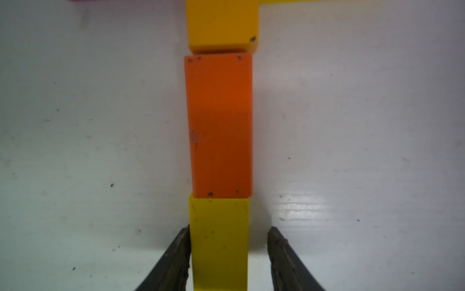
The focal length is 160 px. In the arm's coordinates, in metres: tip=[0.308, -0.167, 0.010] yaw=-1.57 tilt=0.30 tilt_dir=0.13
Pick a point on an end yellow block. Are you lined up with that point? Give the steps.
End yellow block: at (219, 242)
Where the gripper would land: (230, 235)
Error right in the image ≈ -0.005 m
Error up in the image ≈ 0.004 m
Image right, in the arm's axes = (cos(yaw), sin(yaw)) = (cos(-1.57), sin(-1.57)) = (0.001, -1.000)
Image up, in the arm's axes = (-sin(yaw), cos(yaw)) = (1.000, 0.001)
Move = error right × image right + error up × image up = -0.005 × (0.001, -1.000) + 0.004 × (1.000, 0.001) = (0.004, 0.005) m
New position = tip + move = (0.308, -0.167) + (0.004, 0.005) = (0.312, -0.162) m
Length of the move = √(0.004² + 0.005²) = 0.006 m
Lined up (within 0.02 m)? 0.006 < 0.02, so yes
